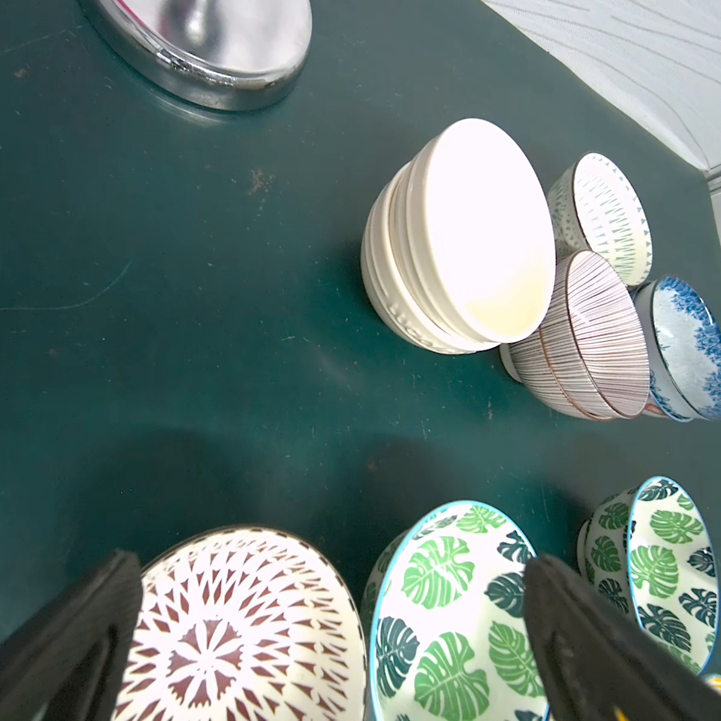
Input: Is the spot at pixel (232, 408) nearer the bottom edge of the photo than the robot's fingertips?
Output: No.
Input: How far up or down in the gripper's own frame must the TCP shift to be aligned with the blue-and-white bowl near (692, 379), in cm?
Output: Move the gripper 9.5 centimeters down.
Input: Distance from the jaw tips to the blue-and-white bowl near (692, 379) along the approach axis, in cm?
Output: The blue-and-white bowl near (692, 379): 24.7 centimeters.
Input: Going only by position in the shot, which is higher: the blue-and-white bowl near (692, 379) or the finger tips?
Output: The blue-and-white bowl near (692, 379) is higher in the shot.
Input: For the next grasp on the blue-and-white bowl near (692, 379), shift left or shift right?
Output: Right for the blue-and-white bowl near (692, 379).
